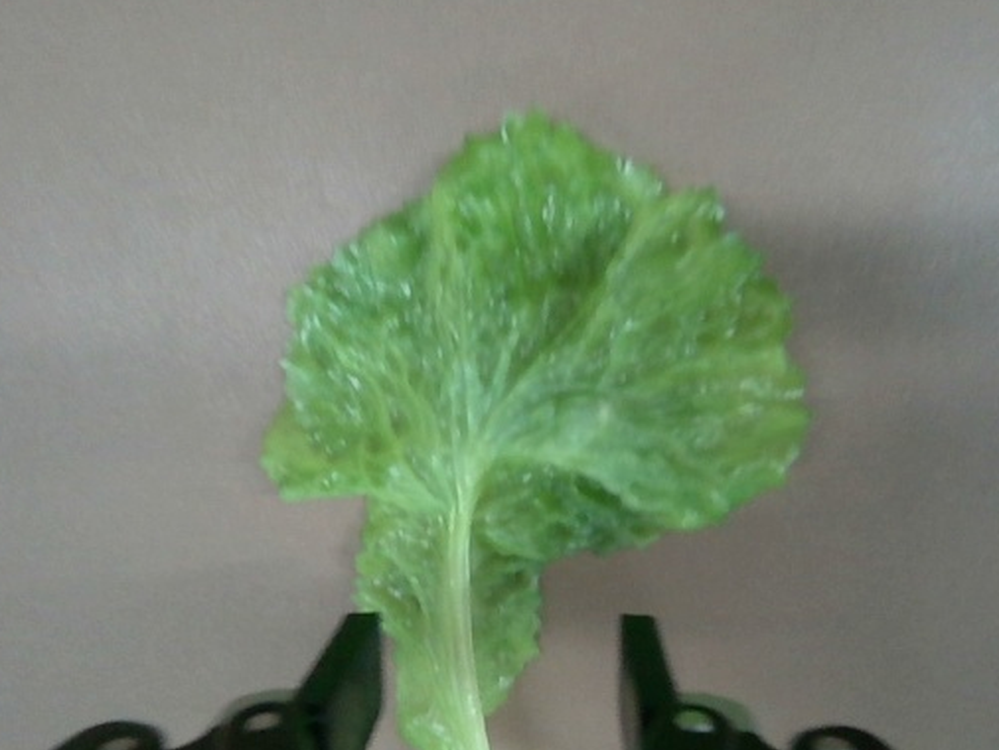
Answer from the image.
In the pointing direction, the distance still to close between the jaws and the stem seen at <459, 701> is three centimetres.
In the left-right direction, the stem seen at <459, 701> is displaced from the claw by one centimetre to the left.
On the wrist cam picture, the stem seen at <459, 701> is away from where the fingers aim, vertically, by two centimetres down.
